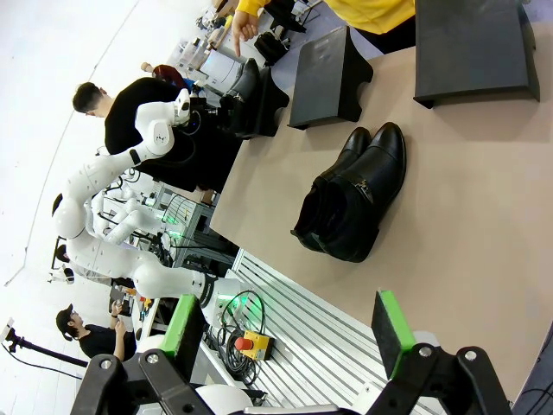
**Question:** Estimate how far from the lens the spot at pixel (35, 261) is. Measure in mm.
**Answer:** I'd estimate 4208 mm.

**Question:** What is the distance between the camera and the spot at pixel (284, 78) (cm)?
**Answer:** It's about 329.5 cm away.

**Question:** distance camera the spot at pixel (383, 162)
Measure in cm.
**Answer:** Maybe 51.6 cm.

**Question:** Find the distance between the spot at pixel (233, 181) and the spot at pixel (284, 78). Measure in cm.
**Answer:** They're about 252.5 cm apart.

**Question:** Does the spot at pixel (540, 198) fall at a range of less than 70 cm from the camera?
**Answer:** Yes

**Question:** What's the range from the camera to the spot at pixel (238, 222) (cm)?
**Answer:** It's 103.0 cm away.

